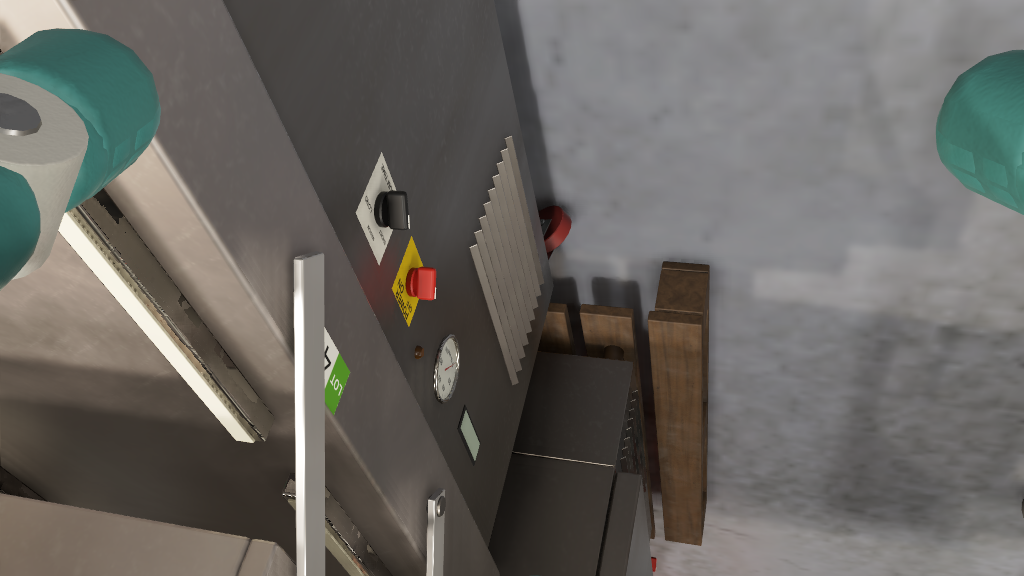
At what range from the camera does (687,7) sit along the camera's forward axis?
4.303 ft

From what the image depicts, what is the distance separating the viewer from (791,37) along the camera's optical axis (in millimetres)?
1313

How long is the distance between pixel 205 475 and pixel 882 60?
1051 mm

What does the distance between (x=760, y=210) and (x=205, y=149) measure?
1.20 meters

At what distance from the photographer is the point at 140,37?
0.53 m

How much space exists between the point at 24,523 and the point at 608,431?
1059 mm

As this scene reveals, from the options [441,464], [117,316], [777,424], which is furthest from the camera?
[777,424]

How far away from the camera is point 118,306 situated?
730 mm

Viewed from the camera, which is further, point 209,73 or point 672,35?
point 672,35

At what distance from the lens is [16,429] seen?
40.64 inches

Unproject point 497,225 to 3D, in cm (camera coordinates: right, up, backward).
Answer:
(-2.0, 8.7, -128.5)

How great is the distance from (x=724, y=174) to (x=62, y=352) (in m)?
1.09

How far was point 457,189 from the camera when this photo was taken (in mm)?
1139

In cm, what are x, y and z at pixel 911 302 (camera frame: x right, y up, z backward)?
(74.2, -2.7, -171.9)

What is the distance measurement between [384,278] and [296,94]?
0.25 m

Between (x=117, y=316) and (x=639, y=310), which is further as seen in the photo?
(x=639, y=310)

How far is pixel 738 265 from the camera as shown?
1747 millimetres

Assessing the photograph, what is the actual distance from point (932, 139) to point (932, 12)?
0.23m

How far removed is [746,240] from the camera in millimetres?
1684

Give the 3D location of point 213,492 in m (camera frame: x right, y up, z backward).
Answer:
(-0.340, -0.233, -1.054)

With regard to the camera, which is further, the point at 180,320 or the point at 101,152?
the point at 180,320

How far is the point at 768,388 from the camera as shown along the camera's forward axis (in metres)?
2.07

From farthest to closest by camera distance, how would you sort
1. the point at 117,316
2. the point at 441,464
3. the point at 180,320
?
the point at 441,464, the point at 117,316, the point at 180,320
